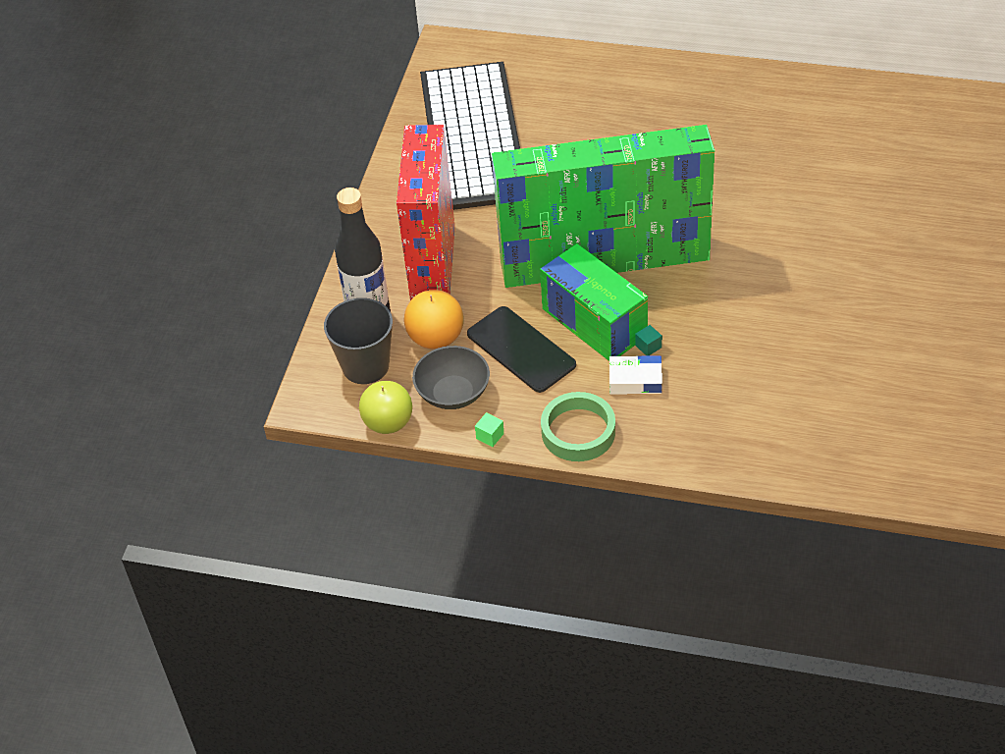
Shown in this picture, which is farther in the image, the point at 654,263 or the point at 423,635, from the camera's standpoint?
the point at 654,263

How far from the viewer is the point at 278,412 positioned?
7.634ft

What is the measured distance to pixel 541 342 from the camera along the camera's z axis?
7.774 feet

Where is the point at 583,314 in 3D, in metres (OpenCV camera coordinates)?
(0.106, -0.082, 2.334)

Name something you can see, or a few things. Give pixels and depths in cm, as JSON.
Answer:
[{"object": "box", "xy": [593, 301], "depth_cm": 231.3}]

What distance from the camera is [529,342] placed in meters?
2.371

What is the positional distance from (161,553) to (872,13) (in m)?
1.357

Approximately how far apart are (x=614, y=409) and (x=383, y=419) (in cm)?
30.0

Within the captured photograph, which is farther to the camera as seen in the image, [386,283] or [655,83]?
[655,83]

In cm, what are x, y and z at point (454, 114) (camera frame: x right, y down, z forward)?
(-7.1, -39.3, 266.2)

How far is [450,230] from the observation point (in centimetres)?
246.8

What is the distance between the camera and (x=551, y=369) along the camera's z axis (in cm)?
233.7

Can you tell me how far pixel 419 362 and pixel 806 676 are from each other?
2.432ft

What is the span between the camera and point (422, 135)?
7.780 ft

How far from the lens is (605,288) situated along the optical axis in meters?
2.328

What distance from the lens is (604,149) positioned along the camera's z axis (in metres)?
2.315

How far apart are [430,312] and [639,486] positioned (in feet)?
1.185
